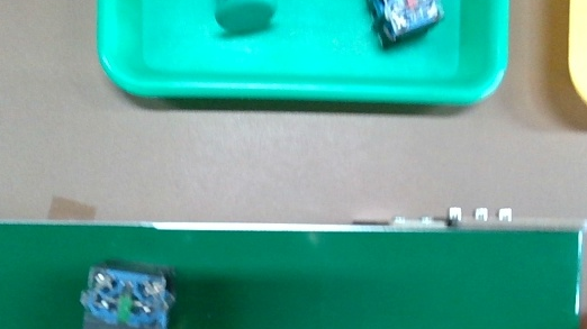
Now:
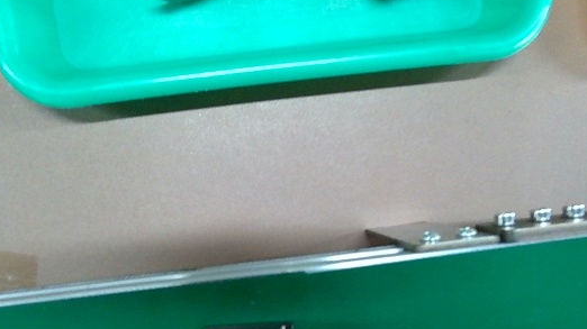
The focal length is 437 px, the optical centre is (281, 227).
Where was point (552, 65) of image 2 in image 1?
[507, 115]
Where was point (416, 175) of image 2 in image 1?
[396, 184]
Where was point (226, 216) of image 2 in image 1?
[247, 195]
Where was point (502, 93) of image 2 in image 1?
[467, 131]
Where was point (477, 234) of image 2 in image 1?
[433, 221]
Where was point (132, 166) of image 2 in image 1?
[181, 148]
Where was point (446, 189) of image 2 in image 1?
[419, 197]
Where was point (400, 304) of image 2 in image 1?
[371, 261]
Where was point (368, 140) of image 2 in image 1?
[362, 152]
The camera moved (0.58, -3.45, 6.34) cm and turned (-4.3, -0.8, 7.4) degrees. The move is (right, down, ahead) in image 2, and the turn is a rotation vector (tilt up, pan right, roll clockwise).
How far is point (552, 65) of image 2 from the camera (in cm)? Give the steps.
Same point in image 1: (507, 115)
Lens distortion: small
Corrected for the turn = (507, 115) rotated by (4.3, 0.8, -7.4) degrees = (502, 49)
Parallax in x = 502 - 552 = -50 px
Pixels from centre = 502 - 281 = 221 px
Depth = (focal length * move right - pixels from centre * move ahead) / parallax = (437 * 0.58 - 221 * 6.34) / (-50) = (253.46 - 1401.14) / (-50) = -1147.68 / (-50) = 23.0 cm
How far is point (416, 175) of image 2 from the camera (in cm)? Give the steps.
Same point in image 1: (396, 184)
Lens distortion: small
Corrected for the turn = (396, 184) rotated by (4.3, 0.8, -7.4) degrees = (395, 135)
Parallax in y = 135 - 175 = -40 px
Pixels from centre = 135 - 227 = -92 px
Depth = (focal length * move down - pixels from centre * move ahead) / parallax = (437 * (-3.45) - (-92) * 6.34) / (-40) = (-1507.65 - (-583.28)) / (-40) = -924.37 / (-40) = 23.1 cm
